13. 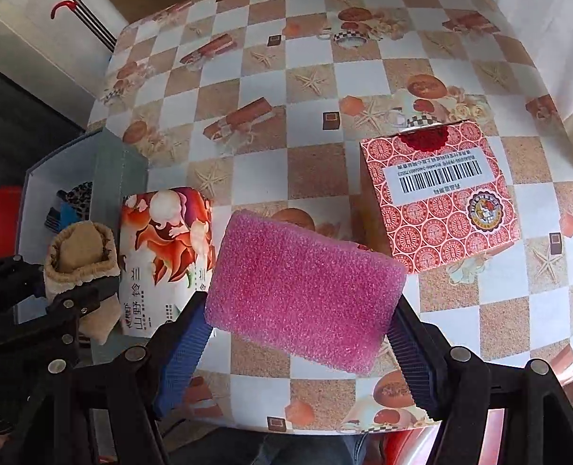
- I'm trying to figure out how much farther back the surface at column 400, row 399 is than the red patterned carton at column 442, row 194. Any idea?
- approx. 104 millimetres
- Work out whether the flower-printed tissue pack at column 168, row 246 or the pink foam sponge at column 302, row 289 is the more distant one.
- the flower-printed tissue pack
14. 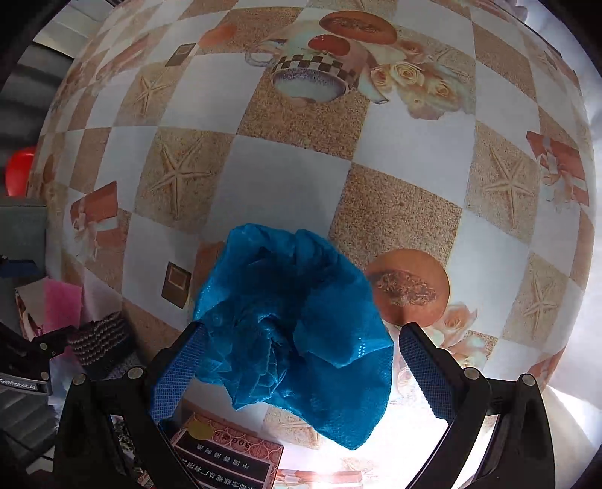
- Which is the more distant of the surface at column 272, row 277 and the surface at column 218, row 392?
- the surface at column 218, row 392
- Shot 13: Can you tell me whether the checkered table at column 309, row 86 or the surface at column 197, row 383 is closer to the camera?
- the surface at column 197, row 383
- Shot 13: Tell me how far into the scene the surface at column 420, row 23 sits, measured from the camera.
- approx. 320 millimetres
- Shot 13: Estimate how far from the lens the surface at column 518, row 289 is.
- approx. 234 millimetres
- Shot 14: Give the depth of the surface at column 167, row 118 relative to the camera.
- approx. 116 millimetres
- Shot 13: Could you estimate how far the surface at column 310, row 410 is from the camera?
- approx. 257 millimetres
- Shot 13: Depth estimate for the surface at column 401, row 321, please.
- approx. 92 millimetres
